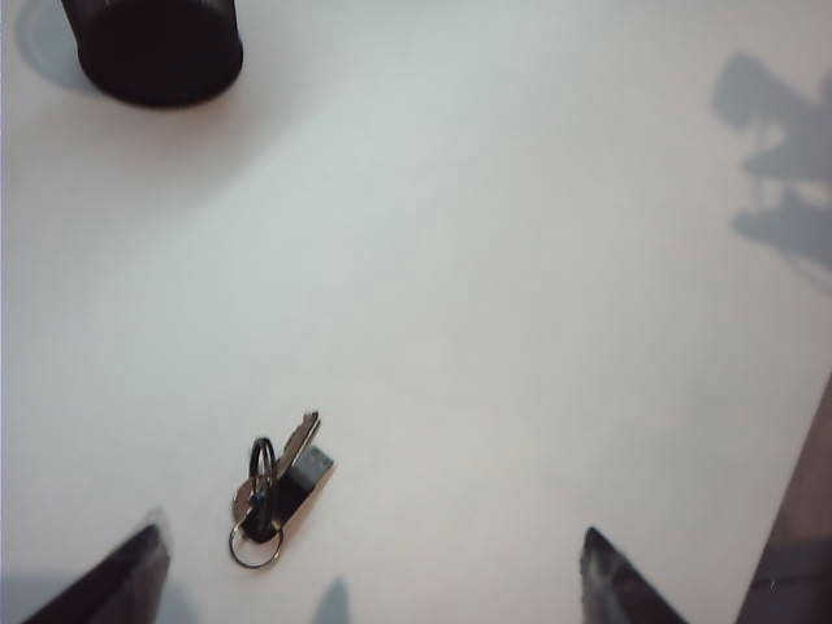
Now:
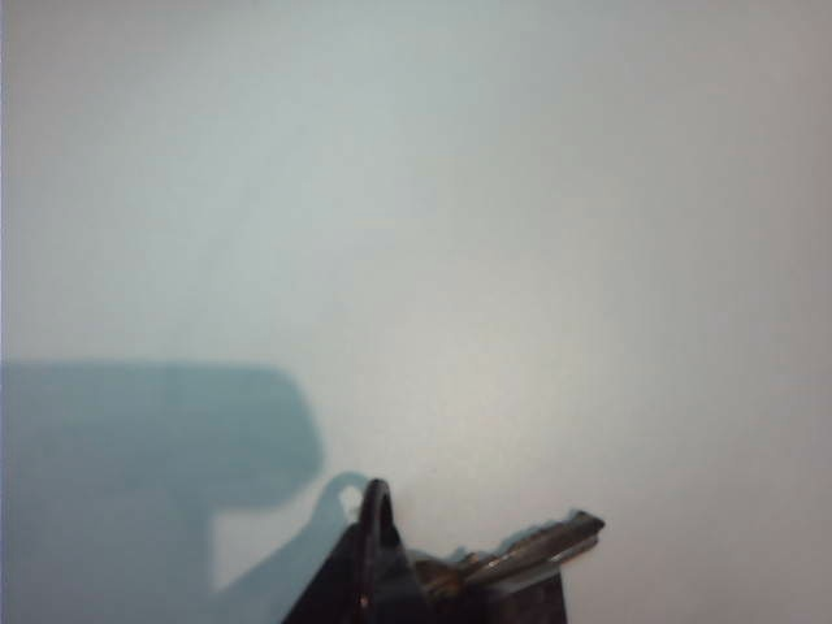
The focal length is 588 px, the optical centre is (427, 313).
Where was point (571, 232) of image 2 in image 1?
[342, 324]
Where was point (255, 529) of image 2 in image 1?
[177, 468]
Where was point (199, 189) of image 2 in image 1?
[156, 311]
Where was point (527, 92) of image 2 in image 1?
[322, 260]
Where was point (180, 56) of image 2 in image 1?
[148, 251]
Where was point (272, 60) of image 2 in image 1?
[194, 250]
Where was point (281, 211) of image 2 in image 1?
[196, 320]
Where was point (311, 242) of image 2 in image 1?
[210, 334]
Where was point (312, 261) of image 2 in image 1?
[210, 343]
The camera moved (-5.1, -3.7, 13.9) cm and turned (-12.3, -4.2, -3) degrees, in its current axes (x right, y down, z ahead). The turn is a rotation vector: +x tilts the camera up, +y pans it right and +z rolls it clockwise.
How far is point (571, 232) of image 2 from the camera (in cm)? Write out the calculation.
Match in image 1: (342, 324)
Lens distortion: small
Without the rotation = (342, 324) rotated by (12.3, 4.2, 3) degrees = (387, 193)
Disparity in x = 387 - 571 = -184 px
Pixels from centre = 387 - 427 = -40 px
Depth = (focal length × move right - pixels from centre × move ahead) / disparity = (588 × (-5.1) - (-40) × 13.9) / (-184) = (-2998.8 - (-556)) / (-184) = -2442.8 / (-184) = 13.3 cm
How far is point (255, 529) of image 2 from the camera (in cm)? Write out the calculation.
Match in image 1: (177, 468)
Lens distortion: small
Without the rotation = (177, 468) rotated by (12.3, 4.2, 3) degrees = (229, 325)
Disparity in y = 325 - 529 = -204 px
Pixels from centre = 325 - 313 = 12 px
Depth = (focal length × move down - pixels from centre × move ahead) / disparity = (588 × (-3.7) - 12 × 13.9) / (-204) = (-2175.6 - 166.8) / (-204) = -2342.4 / (-204) = 11.5 cm
